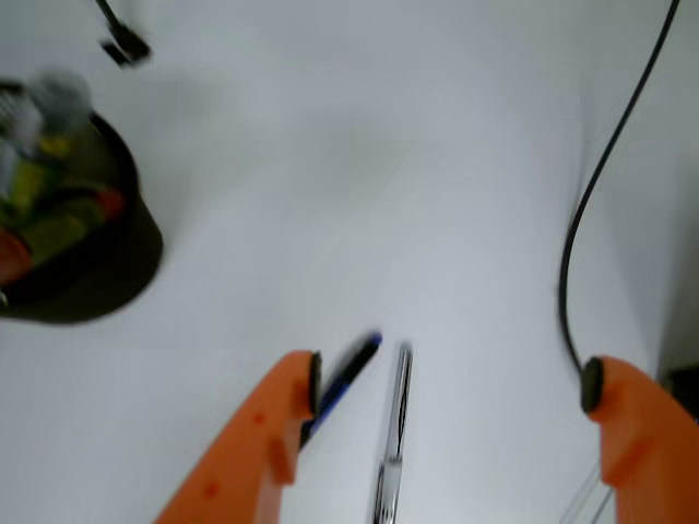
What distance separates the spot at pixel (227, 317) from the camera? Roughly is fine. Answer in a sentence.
As far as I can tell, the spot at pixel (227, 317) is 24 centimetres from the camera.
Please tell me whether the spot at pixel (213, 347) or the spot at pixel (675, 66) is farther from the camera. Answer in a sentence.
Of the spot at pixel (213, 347) and the spot at pixel (675, 66), the one sitting further away is the spot at pixel (675, 66).
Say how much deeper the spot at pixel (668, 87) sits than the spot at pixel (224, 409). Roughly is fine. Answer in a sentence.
From the viewpoint, the spot at pixel (668, 87) is farther than the spot at pixel (224, 409) by approximately 22 centimetres.
